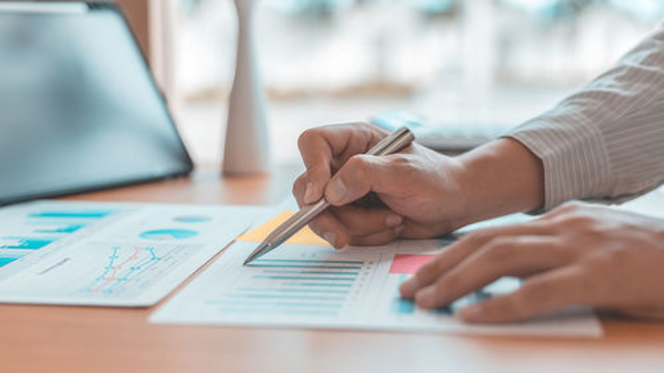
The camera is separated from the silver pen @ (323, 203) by 0.753 meters.
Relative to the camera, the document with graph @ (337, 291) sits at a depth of 0.661 meters.
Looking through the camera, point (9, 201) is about 0.940 meters away.
